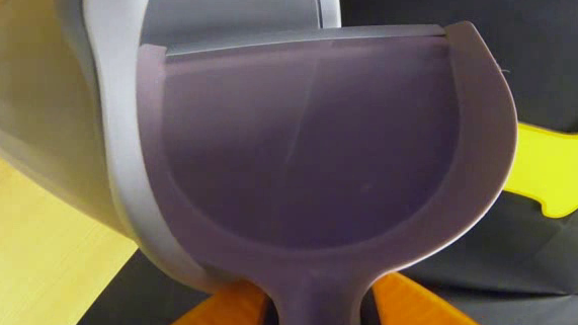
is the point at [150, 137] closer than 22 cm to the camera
Yes.
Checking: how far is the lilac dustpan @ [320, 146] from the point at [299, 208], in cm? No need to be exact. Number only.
4
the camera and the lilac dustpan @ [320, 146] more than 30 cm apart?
No.
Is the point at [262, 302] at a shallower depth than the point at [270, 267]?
Yes.
